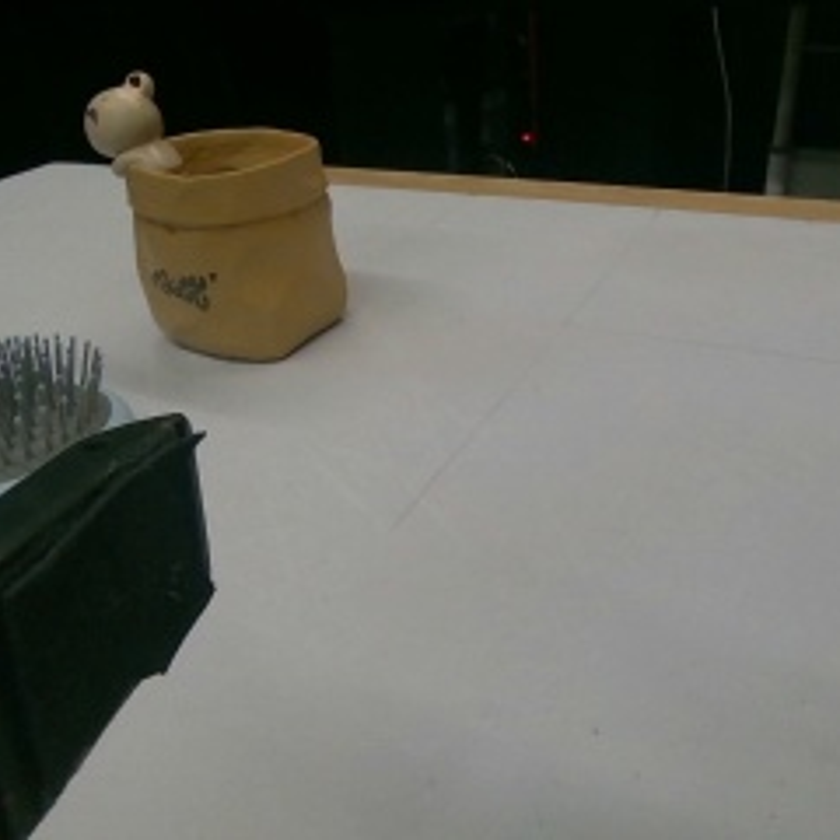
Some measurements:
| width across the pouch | 77 mm |
